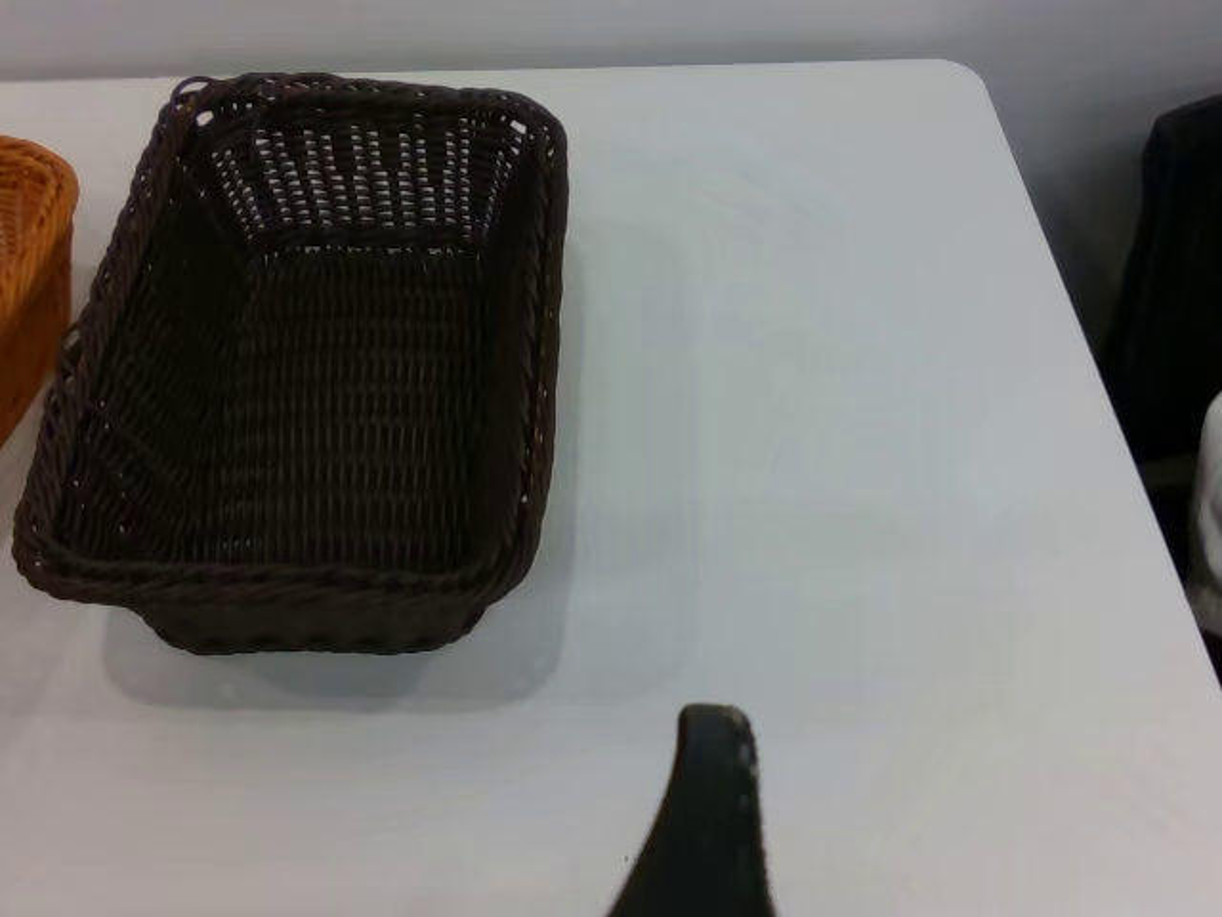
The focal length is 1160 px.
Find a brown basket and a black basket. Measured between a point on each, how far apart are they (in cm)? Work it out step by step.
Brown basket: pixel (29, 268), depth ≈ 56.4 cm
Black basket: pixel (308, 365), depth ≈ 60.9 cm
Offset across the image ≈ 12.9 cm
Depth offset = 60.9 − 56.4 = 4.5 cm
Distance = √(offset across the image² + depth offset²) = √(12.9² + 4.5²) = 13.7 cm
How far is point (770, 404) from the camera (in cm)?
60.0
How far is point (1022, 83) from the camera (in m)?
0.824
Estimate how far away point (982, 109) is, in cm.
74.0
